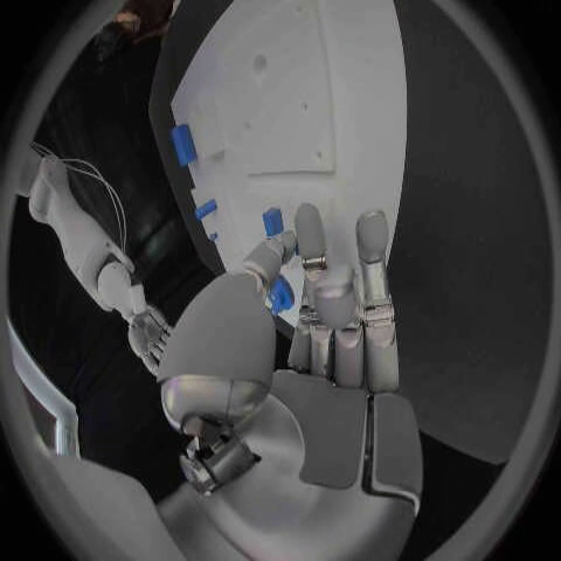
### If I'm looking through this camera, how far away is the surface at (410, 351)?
approx. 15.2 cm

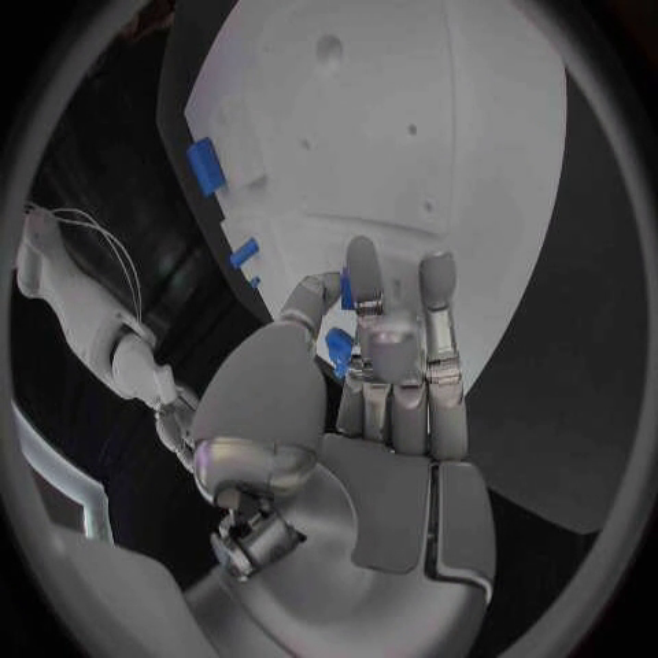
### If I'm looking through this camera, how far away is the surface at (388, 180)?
approx. 8.1 cm

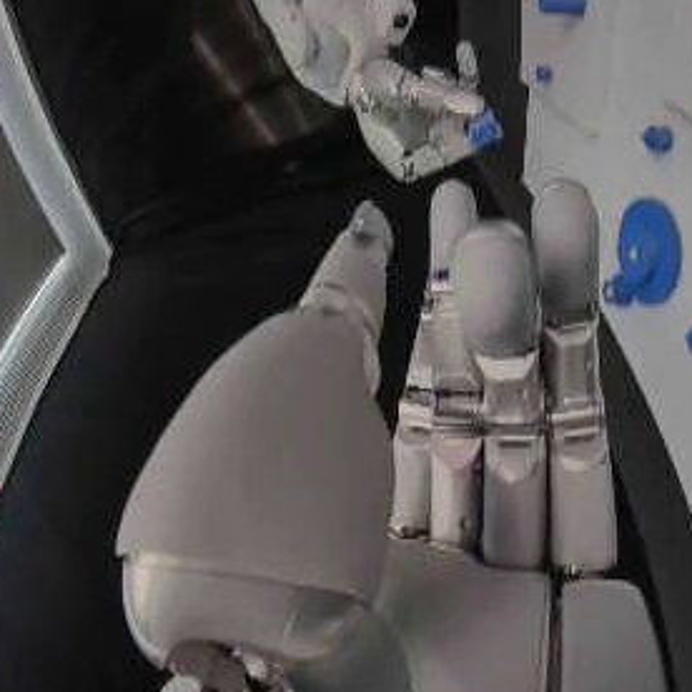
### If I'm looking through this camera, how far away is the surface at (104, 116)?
approx. 110.1 cm

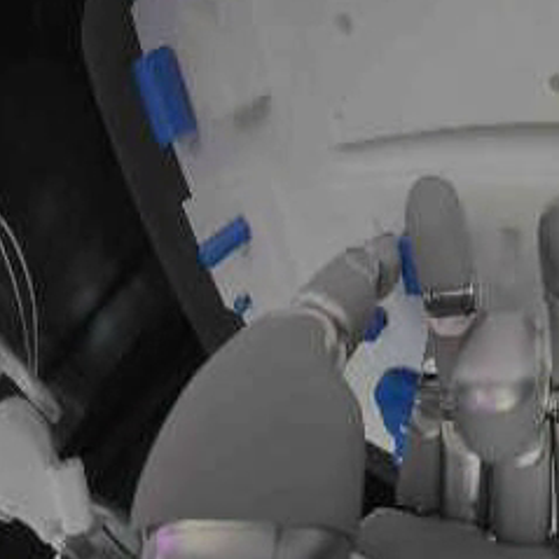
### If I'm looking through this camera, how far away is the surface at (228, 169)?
approx. 24.0 cm

